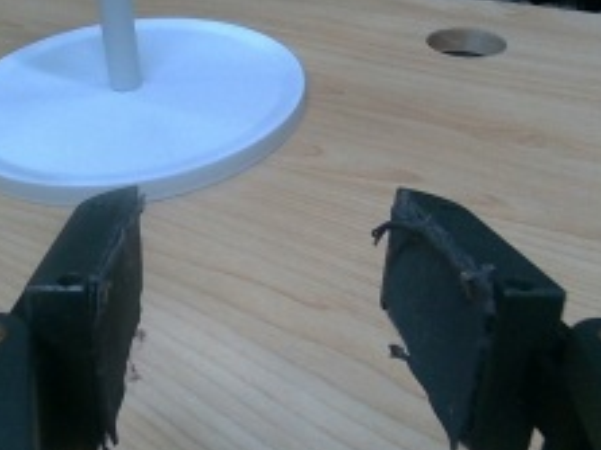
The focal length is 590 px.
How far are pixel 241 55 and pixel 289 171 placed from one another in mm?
116

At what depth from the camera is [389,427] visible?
0.609 ft

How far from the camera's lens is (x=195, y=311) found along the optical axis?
0.713 feet

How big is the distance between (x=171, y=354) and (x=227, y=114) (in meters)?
0.150

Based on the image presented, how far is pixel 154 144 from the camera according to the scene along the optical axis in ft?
0.942

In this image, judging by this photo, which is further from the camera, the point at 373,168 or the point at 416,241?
the point at 373,168

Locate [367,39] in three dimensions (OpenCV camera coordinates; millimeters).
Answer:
(45, -128, 413)

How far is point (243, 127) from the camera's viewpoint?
0.978ft

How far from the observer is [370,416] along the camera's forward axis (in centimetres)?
18.8

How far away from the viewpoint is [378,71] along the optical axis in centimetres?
37.3

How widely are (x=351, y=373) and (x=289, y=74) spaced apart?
0.655 ft

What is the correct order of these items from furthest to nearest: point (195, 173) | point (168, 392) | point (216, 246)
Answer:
point (195, 173)
point (216, 246)
point (168, 392)

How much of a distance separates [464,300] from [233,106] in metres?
0.255

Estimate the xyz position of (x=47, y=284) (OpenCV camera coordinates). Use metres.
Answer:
(-0.031, 0.007, 0.068)

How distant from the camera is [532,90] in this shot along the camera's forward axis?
1.161 feet

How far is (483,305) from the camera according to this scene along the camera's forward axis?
0.076 m

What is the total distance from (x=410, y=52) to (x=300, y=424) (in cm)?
28.1

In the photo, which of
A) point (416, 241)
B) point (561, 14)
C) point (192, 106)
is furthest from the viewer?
point (561, 14)

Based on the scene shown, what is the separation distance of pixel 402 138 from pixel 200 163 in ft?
0.351

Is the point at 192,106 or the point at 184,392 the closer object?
the point at 184,392

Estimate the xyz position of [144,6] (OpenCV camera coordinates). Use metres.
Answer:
(-0.131, -0.184, 0.473)

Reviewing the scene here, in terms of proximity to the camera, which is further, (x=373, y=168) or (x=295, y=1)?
(x=295, y=1)

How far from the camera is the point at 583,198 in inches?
10.89
